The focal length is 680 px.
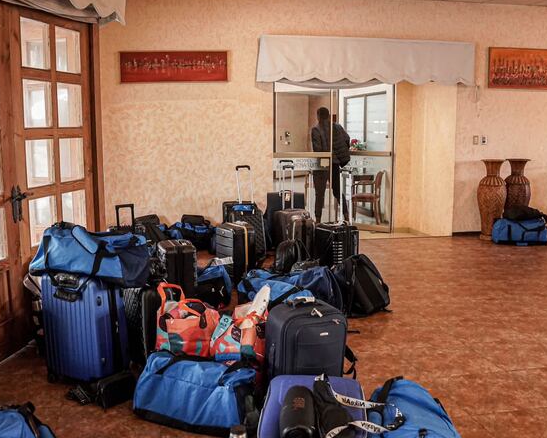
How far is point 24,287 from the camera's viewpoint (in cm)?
421

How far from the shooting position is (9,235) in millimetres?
4036

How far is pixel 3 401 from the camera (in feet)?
11.0

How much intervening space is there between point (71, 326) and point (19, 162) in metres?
1.20

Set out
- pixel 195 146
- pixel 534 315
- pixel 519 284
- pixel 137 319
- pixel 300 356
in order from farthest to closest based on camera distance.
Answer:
pixel 195 146 > pixel 519 284 > pixel 534 315 > pixel 137 319 > pixel 300 356

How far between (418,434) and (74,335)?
6.15 ft

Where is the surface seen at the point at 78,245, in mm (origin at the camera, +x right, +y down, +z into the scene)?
(-1018, 138, 3478)

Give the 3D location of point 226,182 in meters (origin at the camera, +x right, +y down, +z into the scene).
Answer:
(-0.56, -0.43, 7.97)

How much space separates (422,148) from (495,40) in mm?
1593

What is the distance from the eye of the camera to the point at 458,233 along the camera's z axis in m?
8.93

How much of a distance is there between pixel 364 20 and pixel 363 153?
2.04 meters

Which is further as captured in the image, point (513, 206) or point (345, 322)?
point (513, 206)

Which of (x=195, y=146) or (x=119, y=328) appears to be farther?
(x=195, y=146)

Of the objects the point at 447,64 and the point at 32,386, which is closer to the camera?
the point at 32,386

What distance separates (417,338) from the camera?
14.5ft

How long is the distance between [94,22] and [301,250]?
244 cm

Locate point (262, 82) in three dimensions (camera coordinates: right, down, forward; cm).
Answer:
(-13, -158, 792)

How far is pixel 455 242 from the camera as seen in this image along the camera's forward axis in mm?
8339

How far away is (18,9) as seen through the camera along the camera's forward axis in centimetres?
412

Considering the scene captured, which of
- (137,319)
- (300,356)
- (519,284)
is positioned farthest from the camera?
(519,284)

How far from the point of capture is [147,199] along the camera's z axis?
7.78m

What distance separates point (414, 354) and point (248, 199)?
14.0ft

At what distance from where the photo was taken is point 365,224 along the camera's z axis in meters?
9.68
